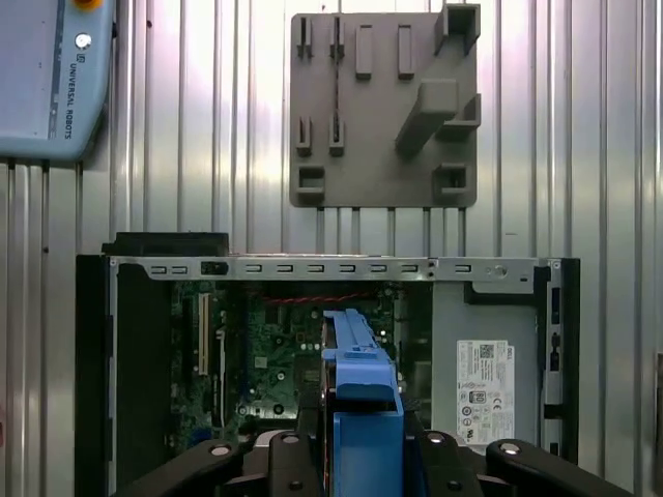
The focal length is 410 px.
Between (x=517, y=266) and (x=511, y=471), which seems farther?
(x=517, y=266)

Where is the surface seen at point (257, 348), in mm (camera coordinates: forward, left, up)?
(448, 79, -102)

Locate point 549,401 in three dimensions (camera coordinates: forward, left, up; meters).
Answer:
(0.293, -0.158, -0.106)

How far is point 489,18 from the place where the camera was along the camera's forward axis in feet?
1.525

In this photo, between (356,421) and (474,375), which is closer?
(356,421)

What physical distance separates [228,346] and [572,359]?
0.282 metres

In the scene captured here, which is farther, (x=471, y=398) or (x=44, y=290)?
(x=44, y=290)

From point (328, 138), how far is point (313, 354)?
0.238 m

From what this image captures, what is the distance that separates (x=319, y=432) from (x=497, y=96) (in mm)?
454

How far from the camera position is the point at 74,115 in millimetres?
431

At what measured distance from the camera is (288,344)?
17.59 inches

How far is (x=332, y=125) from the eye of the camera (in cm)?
43.4

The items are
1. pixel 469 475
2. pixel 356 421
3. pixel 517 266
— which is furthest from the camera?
pixel 517 266

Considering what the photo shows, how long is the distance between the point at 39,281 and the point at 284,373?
305 millimetres

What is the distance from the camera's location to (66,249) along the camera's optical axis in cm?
47.1

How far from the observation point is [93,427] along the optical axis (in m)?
0.291

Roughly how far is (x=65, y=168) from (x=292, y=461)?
49.8 cm

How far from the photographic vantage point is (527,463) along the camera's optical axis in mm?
106

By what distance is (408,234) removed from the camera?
0.462 meters

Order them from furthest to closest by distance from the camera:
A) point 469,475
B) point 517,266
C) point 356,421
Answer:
1. point 517,266
2. point 356,421
3. point 469,475

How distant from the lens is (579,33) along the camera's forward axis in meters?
0.462

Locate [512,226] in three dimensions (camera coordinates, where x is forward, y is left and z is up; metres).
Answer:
(0.460, -0.205, 0.032)

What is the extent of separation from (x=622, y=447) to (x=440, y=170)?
37.4cm
